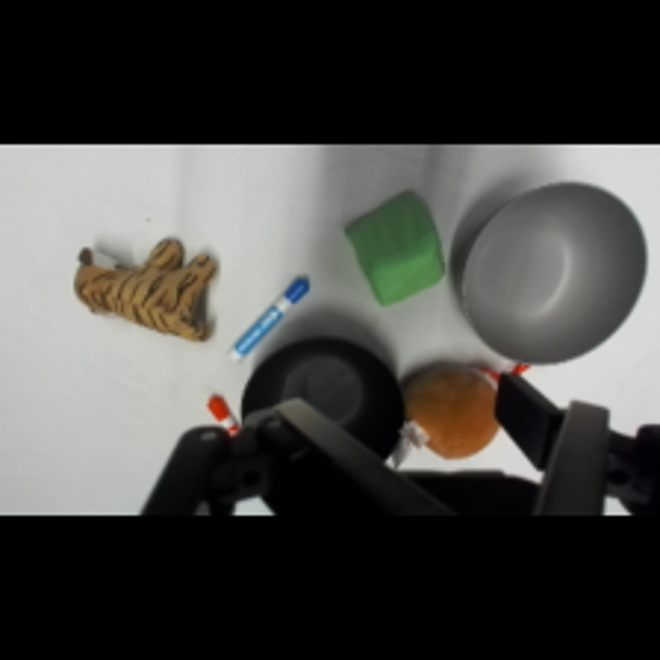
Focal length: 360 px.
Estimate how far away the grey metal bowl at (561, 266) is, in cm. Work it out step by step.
Physical size ≈ 16.4 cm
Edges: (497, 215), (613, 332)
Size in pixels = √((613 - 497)² + (332 - 215)²) = 165 px
Distance = focal length × physical size / size in pixels = 360 × 16.4 / 165 = 35.8 cm
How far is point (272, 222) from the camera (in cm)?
38.3
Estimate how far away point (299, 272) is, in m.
0.398
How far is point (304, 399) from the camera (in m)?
0.440
